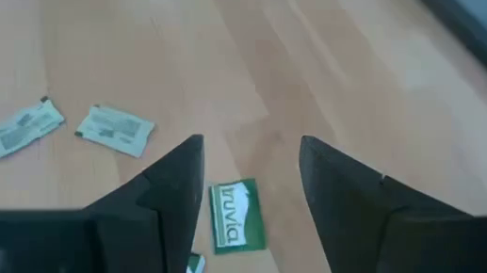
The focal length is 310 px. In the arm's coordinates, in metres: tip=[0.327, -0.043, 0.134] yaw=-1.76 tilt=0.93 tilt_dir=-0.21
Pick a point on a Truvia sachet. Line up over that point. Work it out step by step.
Truvia sachet: at (233, 213)
Where the gripper would land: (233, 229)
Gap right in the picture ~ 0.001 m
Gap up in the picture ~ 0.011 m
Picture right, in the arm's axes = (cos(yaw), sin(yaw)) = (cos(-1.76), sin(-1.76)) = (-0.188, -0.982)
Picture up, in the arm's axes = (-sin(yaw), cos(yaw)) = (0.982, -0.188)
Move = gap right * picture right + gap up * picture up = 0.001 * (-0.188, -0.982) + 0.011 * (0.982, -0.188) = (0.011, -0.003) m
Goal = tip + move = (0.327, -0.043) + (0.011, -0.003) = (0.338, -0.046) m
Distance to move = sqrt(0.011**2 + (-0.003)**2) = 0.011 m
Lined up to begin with (within 0.02 m)? 0.011 < 0.02, so yes
